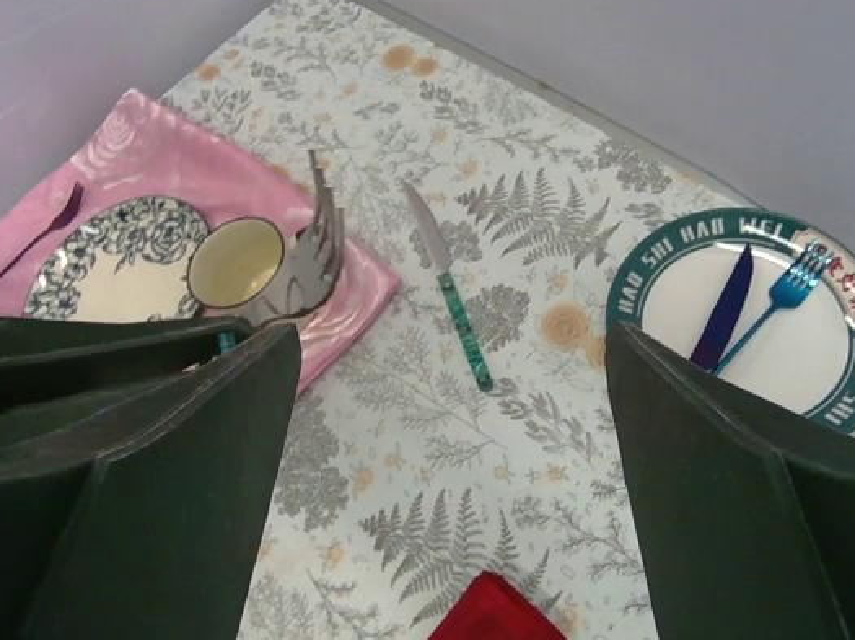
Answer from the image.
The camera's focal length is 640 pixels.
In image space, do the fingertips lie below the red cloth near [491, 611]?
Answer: No.
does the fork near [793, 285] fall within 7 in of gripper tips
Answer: No.
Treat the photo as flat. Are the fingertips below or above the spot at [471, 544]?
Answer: Above.
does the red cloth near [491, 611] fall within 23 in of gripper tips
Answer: Yes.
